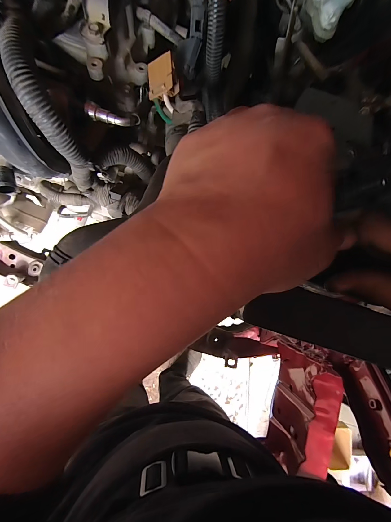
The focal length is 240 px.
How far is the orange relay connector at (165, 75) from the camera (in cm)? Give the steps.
Endpoints: (162, 54), (162, 99)
True span ≈ 4.9 cm
Apparent span = 99 − 54 = 45 px
Distance from the camera = focal length × true span ÷ apparent span = 240 × 4.9 ÷ 45 = 26.1 cm
